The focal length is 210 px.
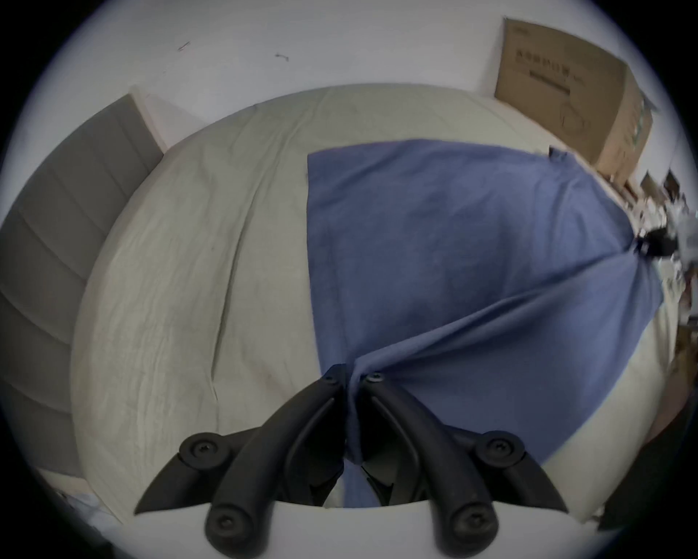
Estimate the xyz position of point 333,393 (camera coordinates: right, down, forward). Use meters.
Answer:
(-0.007, 0.047, 0.078)

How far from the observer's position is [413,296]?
135 millimetres

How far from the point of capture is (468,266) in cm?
14.0

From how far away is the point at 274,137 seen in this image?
29.6 centimetres

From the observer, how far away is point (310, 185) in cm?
20.2

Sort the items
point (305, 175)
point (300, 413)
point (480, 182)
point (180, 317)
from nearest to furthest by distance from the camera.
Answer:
point (300, 413) < point (180, 317) < point (480, 182) < point (305, 175)

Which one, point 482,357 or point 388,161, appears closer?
point 482,357

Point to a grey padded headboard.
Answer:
[56, 245]

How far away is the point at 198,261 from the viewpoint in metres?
0.17

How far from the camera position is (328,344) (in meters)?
0.13

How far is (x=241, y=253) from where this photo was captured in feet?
0.56

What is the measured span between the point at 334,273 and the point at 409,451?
0.397 ft

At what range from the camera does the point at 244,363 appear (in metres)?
0.12

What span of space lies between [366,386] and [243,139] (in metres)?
0.47

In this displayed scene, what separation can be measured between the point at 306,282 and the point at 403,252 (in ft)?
0.25

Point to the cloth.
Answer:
(352, 383)

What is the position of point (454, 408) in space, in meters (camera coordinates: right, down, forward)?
(0.068, 0.082, 0.105)

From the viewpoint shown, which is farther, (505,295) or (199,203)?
(199,203)

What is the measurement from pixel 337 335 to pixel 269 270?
0.08 m
